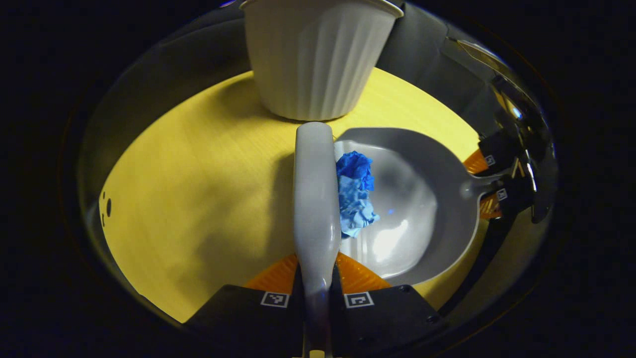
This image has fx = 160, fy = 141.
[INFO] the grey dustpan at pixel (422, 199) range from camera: 0.18 m
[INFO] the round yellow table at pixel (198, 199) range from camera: 0.16 m
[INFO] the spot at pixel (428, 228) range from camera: 0.16 m
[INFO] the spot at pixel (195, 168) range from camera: 0.17 m
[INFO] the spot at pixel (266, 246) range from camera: 0.15 m
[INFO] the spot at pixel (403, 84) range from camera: 0.32 m
